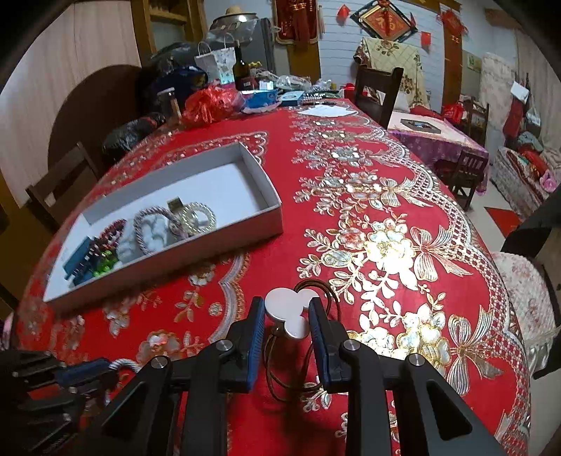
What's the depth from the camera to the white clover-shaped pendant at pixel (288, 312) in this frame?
It's about 0.127 m away.
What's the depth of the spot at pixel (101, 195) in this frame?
It's about 0.393 m away.
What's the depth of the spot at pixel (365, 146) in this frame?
It's about 0.350 m away.
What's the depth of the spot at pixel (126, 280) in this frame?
It's about 0.179 m away.
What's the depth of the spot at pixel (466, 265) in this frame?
It's about 0.160 m away.
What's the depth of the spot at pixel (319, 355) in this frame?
It's about 0.081 m away.
